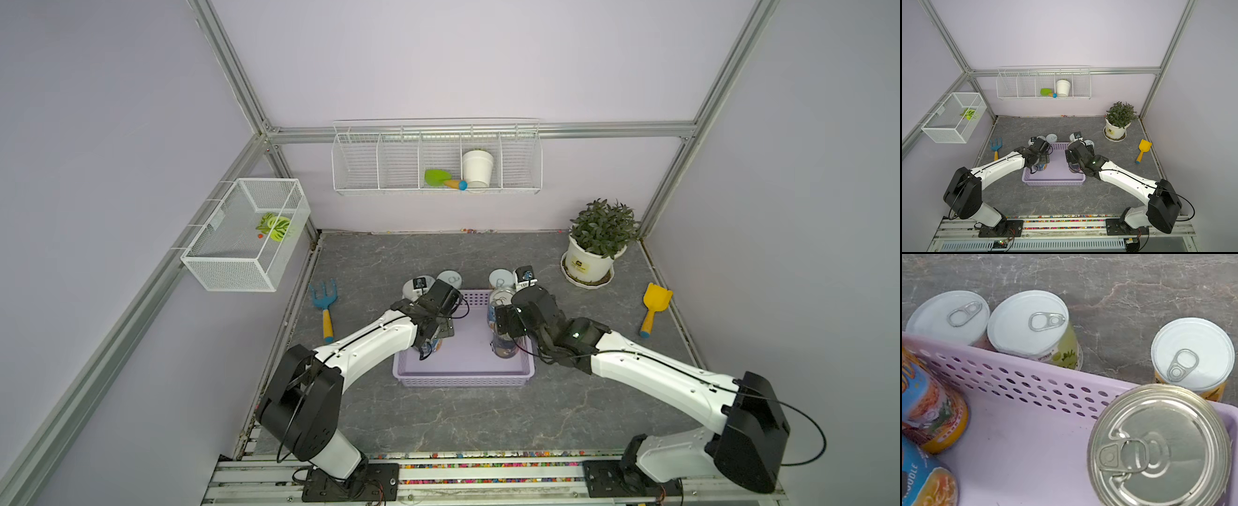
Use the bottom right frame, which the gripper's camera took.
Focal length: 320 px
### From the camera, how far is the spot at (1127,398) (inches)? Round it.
8 in or so.

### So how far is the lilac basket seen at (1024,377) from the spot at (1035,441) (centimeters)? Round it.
That's roughly 7 cm.

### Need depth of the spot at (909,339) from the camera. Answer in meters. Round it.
The spot at (909,339) sits about 0.32 m away.

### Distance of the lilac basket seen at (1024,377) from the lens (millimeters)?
Around 292 mm.

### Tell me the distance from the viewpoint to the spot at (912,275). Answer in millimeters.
Depth: 492 mm.

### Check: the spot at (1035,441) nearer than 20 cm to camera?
no

